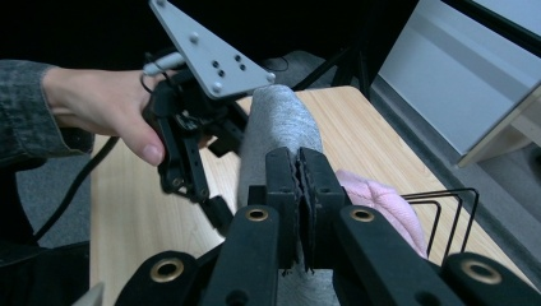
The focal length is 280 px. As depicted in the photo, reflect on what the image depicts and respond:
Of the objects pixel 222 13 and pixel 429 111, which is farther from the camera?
pixel 429 111

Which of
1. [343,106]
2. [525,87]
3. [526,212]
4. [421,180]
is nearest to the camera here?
[421,180]

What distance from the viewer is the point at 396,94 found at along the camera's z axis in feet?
5.516

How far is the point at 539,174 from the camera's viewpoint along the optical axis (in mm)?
1488

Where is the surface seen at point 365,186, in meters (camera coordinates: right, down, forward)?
(0.086, 0.031, 0.249)

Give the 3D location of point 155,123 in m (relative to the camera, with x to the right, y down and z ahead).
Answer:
(-0.085, -0.022, 0.204)

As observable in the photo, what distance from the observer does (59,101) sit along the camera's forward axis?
23.1cm

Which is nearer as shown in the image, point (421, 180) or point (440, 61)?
point (421, 180)

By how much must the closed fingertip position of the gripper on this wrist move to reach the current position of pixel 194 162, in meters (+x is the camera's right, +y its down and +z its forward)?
(-0.067, 0.001, 0.100)

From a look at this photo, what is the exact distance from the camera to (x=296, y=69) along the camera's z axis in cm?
176.3

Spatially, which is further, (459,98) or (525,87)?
(459,98)

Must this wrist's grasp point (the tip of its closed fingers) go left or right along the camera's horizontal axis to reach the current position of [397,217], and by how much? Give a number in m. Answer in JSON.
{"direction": "right", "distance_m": 0.101}

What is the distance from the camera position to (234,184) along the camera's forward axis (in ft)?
1.515

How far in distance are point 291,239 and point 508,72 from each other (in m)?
1.504

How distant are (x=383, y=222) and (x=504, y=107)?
4.965 feet

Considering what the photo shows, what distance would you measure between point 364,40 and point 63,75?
1508mm

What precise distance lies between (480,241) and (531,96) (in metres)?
1.025

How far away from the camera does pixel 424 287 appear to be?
0.151 feet

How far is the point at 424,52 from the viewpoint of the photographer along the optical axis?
4.819 feet

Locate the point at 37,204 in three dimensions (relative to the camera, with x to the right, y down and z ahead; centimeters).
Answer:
(-85.7, 19.1, 101.5)

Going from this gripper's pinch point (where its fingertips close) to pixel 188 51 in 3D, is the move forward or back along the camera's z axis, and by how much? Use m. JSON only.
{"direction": "forward", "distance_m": 0.061}

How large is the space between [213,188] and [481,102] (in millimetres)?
1375

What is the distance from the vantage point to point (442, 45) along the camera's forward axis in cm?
137.7

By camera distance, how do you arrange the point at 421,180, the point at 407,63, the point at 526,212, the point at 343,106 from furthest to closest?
the point at 407,63 → the point at 526,212 → the point at 343,106 → the point at 421,180

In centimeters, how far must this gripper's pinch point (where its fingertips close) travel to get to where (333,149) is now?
45.3

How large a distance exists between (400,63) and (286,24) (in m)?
0.701

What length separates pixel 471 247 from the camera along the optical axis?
450mm
